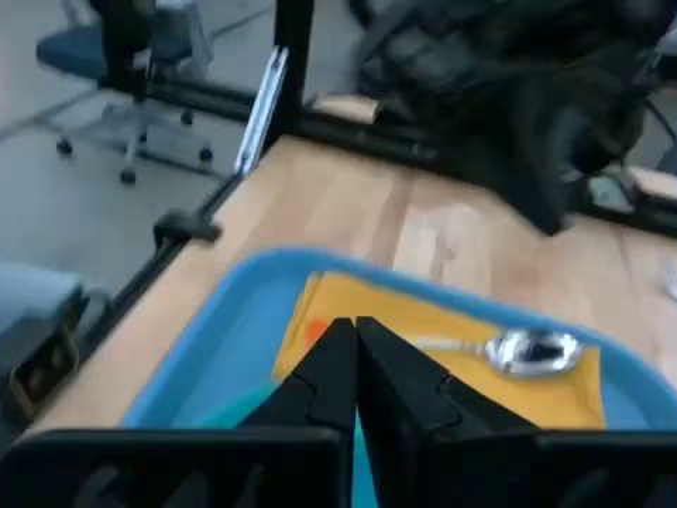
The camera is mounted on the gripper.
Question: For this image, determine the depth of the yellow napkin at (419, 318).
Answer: Around 37.4 centimetres.

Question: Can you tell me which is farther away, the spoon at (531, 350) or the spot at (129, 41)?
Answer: The spot at (129, 41).

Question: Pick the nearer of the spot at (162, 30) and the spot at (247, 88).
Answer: The spot at (247, 88).

